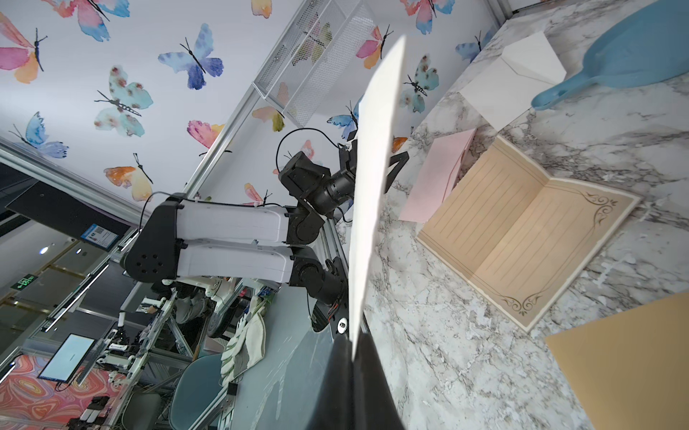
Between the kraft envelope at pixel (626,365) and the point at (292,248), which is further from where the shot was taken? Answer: Looks like the point at (292,248).
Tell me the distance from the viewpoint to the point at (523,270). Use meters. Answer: Somewhere near 0.315 m.
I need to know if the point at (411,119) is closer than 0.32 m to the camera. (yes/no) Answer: no
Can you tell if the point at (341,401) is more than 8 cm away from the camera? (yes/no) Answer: no
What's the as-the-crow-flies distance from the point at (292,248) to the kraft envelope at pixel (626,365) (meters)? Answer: Roughly 0.466 m.
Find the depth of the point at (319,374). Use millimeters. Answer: Its depth is about 491 mm.
